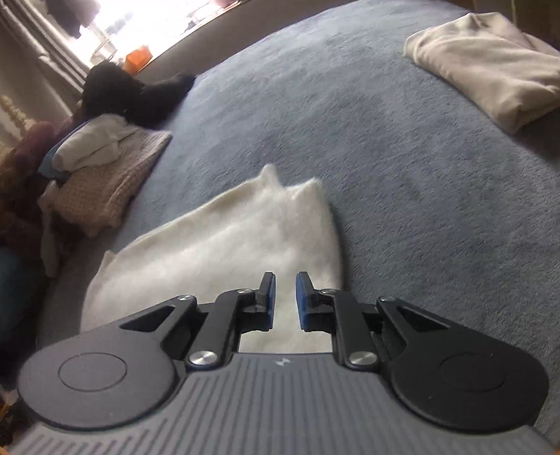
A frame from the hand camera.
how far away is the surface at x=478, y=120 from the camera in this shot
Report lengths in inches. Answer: 9.8 inches
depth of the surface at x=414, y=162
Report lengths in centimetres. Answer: 26.6 centimetres
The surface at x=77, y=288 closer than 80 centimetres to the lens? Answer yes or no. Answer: yes
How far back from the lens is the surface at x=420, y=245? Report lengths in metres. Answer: 0.220 metres
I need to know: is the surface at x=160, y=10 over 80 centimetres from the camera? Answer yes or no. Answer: yes
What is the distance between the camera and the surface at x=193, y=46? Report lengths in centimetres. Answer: 139.0 centimetres
